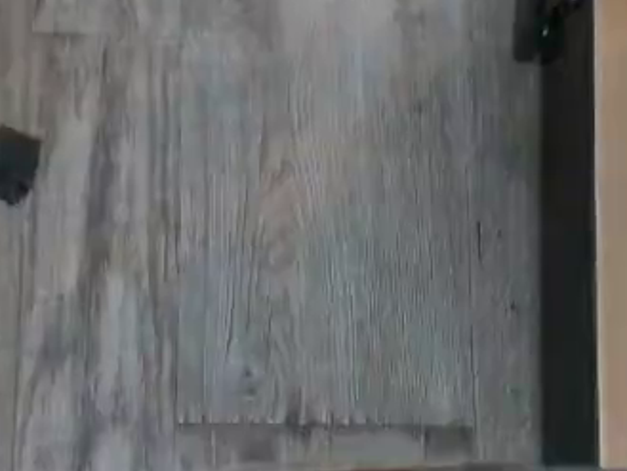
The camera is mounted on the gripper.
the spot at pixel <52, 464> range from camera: 19 inches
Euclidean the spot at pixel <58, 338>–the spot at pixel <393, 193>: 7 inches
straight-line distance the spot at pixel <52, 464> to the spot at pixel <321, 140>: 7 inches
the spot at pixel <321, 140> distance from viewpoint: 21 inches
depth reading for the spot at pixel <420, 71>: 21 inches
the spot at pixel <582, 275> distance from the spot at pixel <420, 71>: 5 inches
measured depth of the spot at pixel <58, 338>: 20 inches
